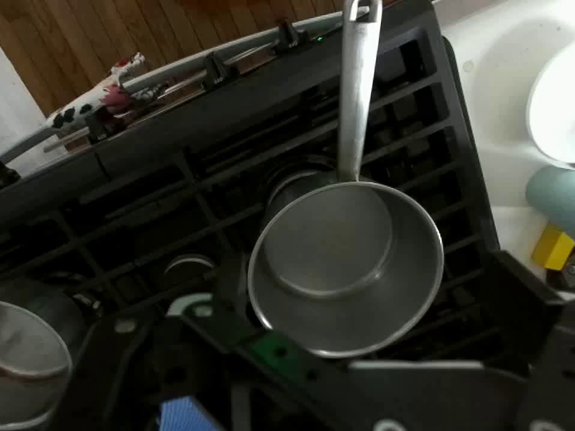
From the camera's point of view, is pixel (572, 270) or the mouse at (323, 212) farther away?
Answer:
This photo doesn't show any mouse.
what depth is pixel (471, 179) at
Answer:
Looking through the camera, pixel (471, 179) is about 20.3 in away.
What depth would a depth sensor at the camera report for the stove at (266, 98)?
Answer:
The camera's distance to the stove at (266, 98) comes out to 17.9 in.
